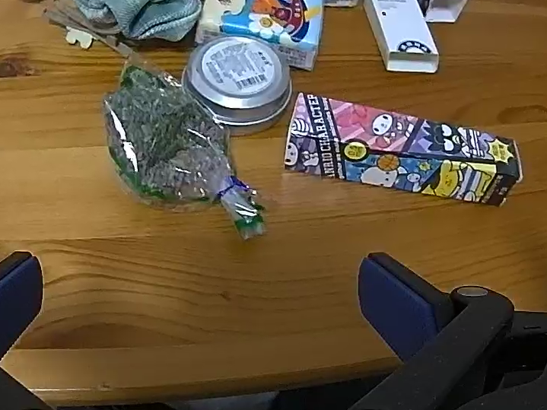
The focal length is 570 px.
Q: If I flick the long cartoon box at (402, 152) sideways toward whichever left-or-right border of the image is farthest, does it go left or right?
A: left
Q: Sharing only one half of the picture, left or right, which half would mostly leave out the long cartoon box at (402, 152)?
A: left
